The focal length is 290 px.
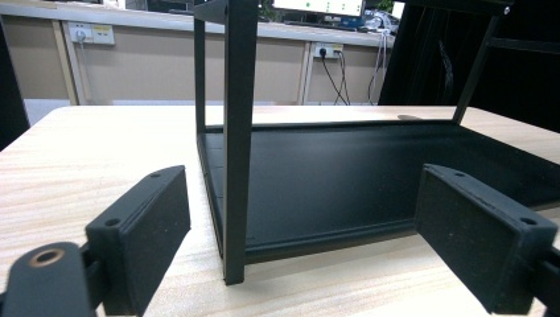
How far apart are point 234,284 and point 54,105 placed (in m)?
1.458

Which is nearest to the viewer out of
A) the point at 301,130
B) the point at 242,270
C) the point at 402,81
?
the point at 242,270

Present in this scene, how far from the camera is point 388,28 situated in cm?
162.7

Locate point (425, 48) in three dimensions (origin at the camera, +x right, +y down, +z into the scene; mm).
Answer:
(637, -487, 1244)

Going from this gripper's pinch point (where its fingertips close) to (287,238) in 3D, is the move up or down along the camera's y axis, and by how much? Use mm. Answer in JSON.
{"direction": "down", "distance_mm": 37}

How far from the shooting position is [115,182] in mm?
220

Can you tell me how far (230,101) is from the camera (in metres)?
0.100

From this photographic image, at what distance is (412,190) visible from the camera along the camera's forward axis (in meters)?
0.224

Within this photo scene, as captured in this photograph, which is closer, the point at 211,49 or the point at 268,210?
the point at 268,210

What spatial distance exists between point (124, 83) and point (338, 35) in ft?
3.412

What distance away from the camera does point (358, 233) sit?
0.564 ft

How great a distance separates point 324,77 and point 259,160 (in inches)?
54.51

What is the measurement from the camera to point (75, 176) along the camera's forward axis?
0.223 metres

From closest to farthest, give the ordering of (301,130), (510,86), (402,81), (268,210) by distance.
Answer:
(268,210) < (301,130) < (510,86) < (402,81)

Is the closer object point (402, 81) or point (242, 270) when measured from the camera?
point (242, 270)

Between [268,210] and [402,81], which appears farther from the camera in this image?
[402,81]

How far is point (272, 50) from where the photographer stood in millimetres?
1408

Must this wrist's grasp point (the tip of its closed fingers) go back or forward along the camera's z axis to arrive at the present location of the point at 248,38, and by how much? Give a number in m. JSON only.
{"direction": "back", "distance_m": 0.022}

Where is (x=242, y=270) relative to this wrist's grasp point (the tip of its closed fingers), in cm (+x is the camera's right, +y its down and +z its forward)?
(-2.8, 4.7, 2.8)

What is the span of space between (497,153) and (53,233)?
40.4 centimetres

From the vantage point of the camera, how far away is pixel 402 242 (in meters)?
0.188

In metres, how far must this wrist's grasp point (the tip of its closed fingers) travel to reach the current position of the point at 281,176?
0.109

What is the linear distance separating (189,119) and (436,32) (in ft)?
4.085

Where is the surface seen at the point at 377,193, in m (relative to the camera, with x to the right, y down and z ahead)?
(0.073, 0.025, 0.215)

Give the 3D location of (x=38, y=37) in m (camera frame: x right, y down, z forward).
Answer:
(-0.935, -0.474, 1.105)

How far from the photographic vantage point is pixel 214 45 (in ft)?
4.254

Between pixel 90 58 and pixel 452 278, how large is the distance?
1.426 m
